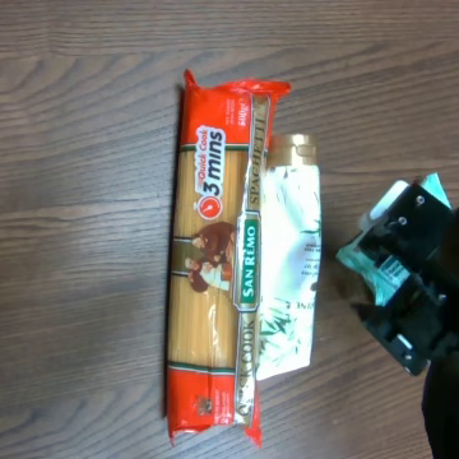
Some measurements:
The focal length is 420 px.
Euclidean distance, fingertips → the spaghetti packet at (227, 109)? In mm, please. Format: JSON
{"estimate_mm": 274}
